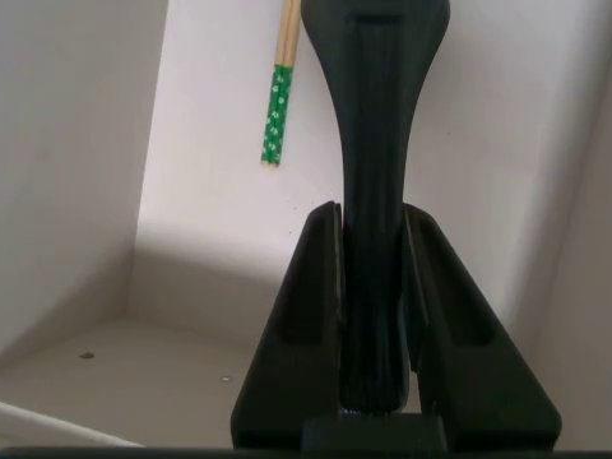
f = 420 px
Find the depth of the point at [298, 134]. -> 32.0cm
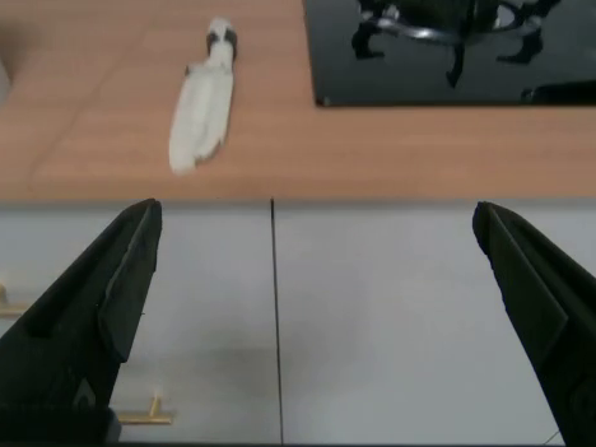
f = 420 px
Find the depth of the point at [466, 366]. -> 53.3cm
